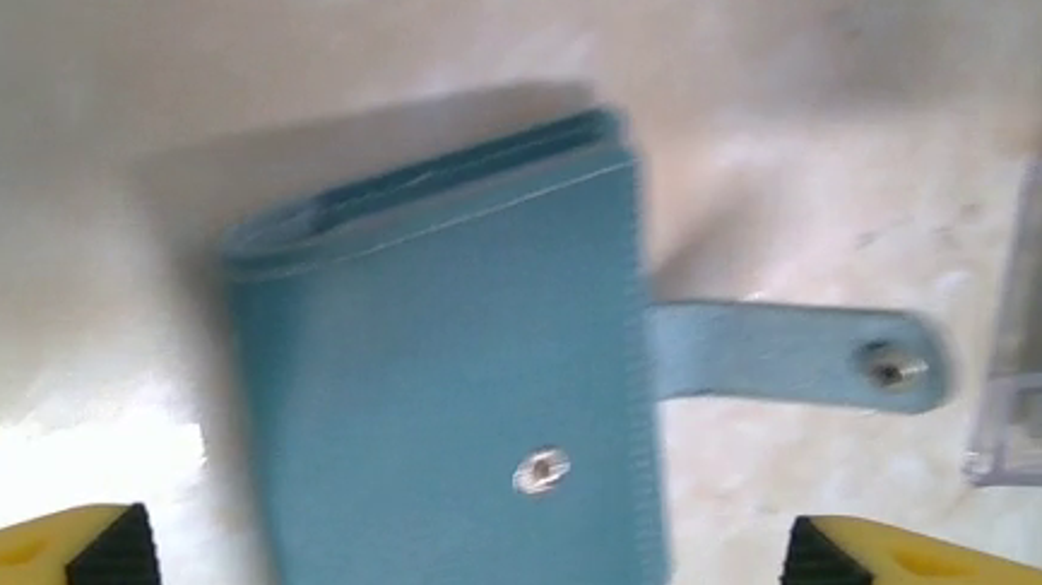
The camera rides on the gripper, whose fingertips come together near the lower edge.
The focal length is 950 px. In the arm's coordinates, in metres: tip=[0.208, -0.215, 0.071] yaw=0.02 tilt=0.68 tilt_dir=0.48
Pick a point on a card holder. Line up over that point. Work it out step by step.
Card holder: pixel (448, 326)
Where the gripper would land: (277, 415)
Gap right in the picture ≈ 0.026 m
Gap up in the picture ≈ 0.008 m
Picture right, in the arm's axes = (cos(yaw), sin(yaw)) = (cos(0.02), sin(0.02)) = (1.000, 0.020)
Picture up, in the arm's axes = (-sin(yaw), cos(yaw)) = (-0.020, 1.000)
Move = gap right × picture right + gap up × picture up = 0.026 × (1.000, 0.020) + 0.008 × (-0.020, 1.000) = (0.026, 0.009) m
Target = tip + move = (0.208, -0.215) + (0.026, 0.009) = (0.234, -0.206) m
Length of the move = √(0.026² + 0.009²) = 0.028 m
Already lined up (within 0.02 m)? 0.028 ≥ 0.02, so no
